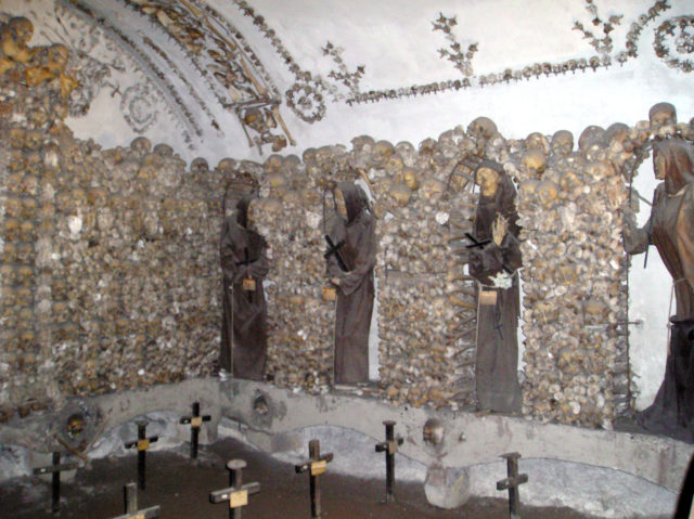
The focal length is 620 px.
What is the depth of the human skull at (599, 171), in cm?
470.7
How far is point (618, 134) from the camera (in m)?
4.73
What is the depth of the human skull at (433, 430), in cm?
542.2
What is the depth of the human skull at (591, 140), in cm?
488.7
